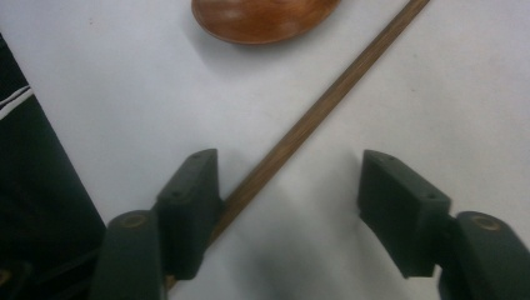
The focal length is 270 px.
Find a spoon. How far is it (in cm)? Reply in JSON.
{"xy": [250, 21], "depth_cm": 9.6}
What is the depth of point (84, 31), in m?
0.115
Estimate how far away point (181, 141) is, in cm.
11.0
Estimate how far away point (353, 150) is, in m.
0.109
